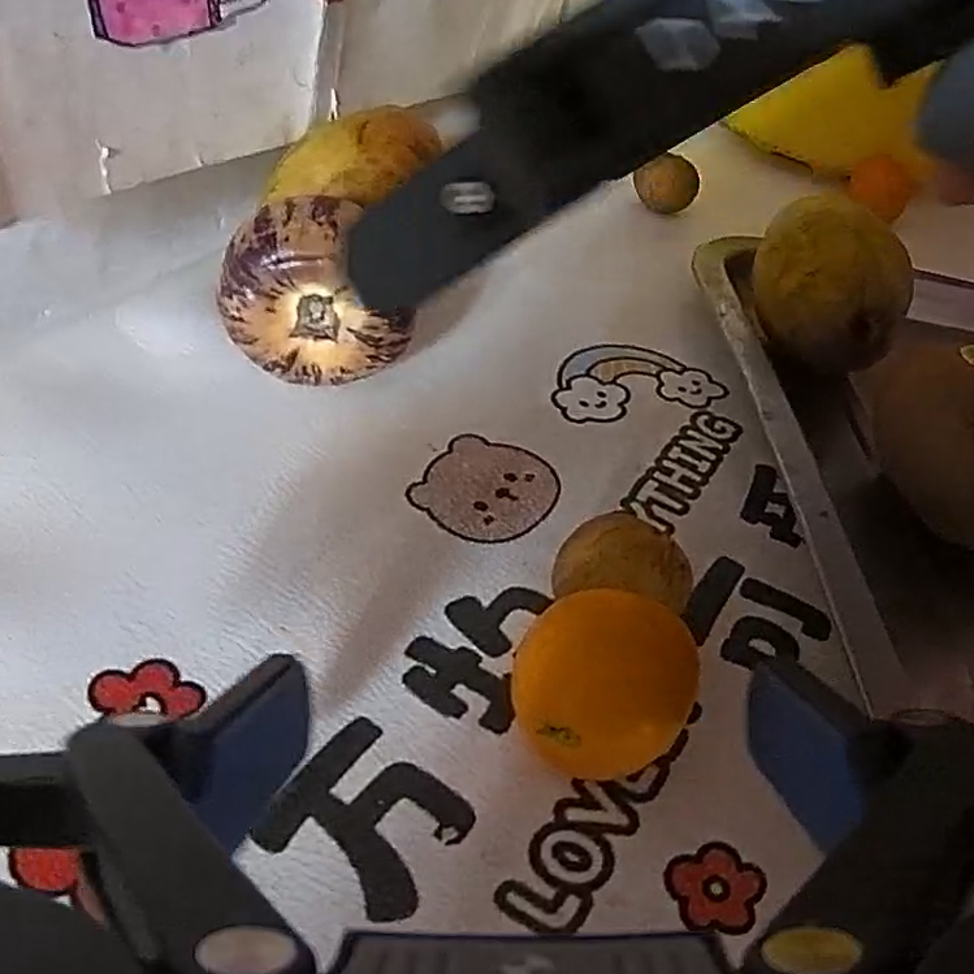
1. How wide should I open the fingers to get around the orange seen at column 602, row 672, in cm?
Around 3.3 cm.
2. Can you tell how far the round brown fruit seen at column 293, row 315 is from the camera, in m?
Around 0.232 m.
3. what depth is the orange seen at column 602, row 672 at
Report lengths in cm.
Around 16.1 cm.
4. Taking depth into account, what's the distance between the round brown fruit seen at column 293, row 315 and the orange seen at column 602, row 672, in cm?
Around 12.2 cm.
